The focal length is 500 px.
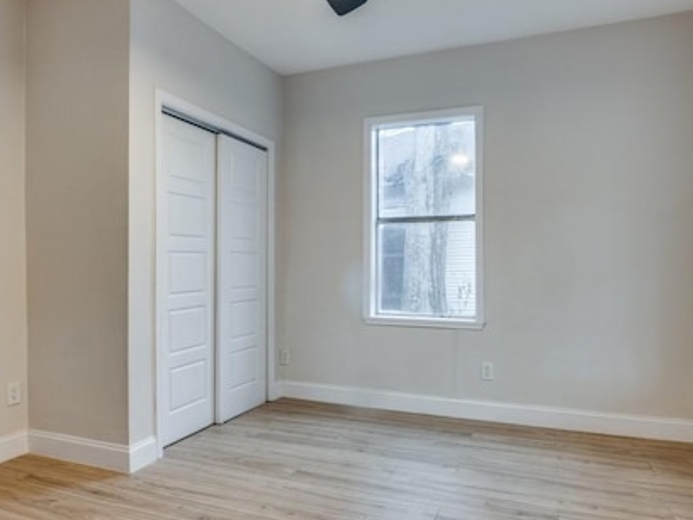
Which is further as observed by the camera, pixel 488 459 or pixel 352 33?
pixel 352 33

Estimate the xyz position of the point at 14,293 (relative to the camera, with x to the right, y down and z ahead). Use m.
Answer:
(-2.01, 0.20, 3.04)

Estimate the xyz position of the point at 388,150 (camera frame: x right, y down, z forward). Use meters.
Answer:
(0.34, -0.91, 4.19)

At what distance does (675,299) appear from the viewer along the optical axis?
331 cm

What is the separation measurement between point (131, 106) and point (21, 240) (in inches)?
43.5

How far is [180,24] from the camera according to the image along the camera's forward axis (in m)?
3.22

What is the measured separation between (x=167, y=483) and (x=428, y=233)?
2.54m

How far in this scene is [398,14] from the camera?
3341 mm

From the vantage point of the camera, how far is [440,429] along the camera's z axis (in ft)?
11.7

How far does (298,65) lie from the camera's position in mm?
4218

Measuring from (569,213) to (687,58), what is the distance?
121 centimetres

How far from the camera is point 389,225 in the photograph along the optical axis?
13.7ft

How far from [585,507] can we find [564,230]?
1.85 metres

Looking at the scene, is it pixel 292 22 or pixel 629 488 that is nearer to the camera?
pixel 629 488

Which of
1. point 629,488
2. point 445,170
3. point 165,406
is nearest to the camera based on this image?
point 629,488

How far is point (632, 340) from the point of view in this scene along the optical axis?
11.2ft

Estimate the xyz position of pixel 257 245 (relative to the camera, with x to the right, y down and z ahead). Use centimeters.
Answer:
(-75, -12, 421)

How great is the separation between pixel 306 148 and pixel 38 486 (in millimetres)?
3051

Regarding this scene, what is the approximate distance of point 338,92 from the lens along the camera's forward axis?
425cm

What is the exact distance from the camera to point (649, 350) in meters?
3.37

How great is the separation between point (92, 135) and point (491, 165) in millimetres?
2688

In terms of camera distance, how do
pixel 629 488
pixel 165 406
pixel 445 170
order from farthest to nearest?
pixel 445 170
pixel 165 406
pixel 629 488

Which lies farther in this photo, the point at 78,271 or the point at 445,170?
the point at 445,170
